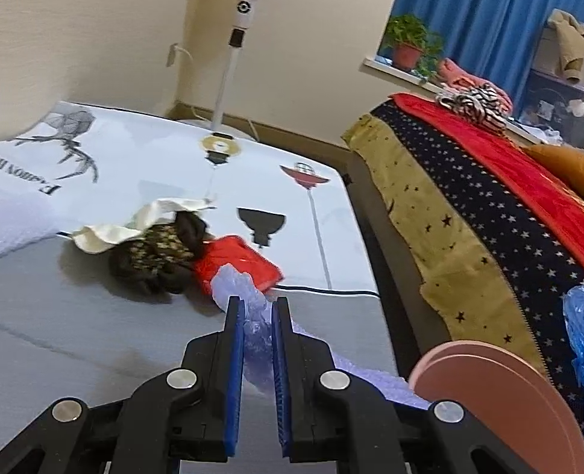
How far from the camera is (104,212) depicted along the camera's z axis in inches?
13.35

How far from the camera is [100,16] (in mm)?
522

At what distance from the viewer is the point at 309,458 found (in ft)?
0.221

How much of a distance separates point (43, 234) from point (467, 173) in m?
0.651

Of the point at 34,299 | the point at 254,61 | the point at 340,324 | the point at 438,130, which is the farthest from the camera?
the point at 254,61

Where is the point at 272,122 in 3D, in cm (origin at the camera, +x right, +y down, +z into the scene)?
(-8.3, -50.1, 157.4)

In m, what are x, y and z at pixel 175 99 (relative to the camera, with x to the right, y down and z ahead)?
(-0.497, -0.593, 1.471)

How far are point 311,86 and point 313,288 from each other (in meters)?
1.349

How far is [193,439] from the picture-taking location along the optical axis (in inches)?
2.46

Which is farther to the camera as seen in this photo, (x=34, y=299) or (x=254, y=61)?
(x=254, y=61)

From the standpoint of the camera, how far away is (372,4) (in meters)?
1.311

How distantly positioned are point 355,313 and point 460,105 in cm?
85.2

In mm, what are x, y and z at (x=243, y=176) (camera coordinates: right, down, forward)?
(-66, -82, 494)

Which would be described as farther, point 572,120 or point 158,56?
point 572,120

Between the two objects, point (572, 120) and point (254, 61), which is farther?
point (572, 120)

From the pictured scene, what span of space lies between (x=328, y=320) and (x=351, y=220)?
0.190 m

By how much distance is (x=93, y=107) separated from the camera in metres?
0.514

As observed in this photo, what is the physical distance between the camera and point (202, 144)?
529 millimetres

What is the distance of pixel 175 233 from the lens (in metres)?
0.273

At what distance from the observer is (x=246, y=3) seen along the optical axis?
110.6 cm

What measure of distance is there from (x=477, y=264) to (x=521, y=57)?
2.300 m

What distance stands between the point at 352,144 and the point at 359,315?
0.962 meters

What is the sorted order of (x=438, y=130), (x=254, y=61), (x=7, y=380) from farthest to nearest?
(x=254, y=61) > (x=438, y=130) > (x=7, y=380)
